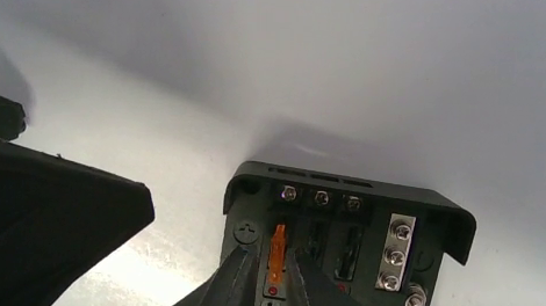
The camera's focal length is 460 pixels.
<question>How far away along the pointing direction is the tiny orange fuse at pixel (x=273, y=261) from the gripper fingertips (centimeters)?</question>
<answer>1.1 cm</answer>
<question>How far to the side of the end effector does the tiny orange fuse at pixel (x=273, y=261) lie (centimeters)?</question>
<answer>right 0.4 cm</answer>
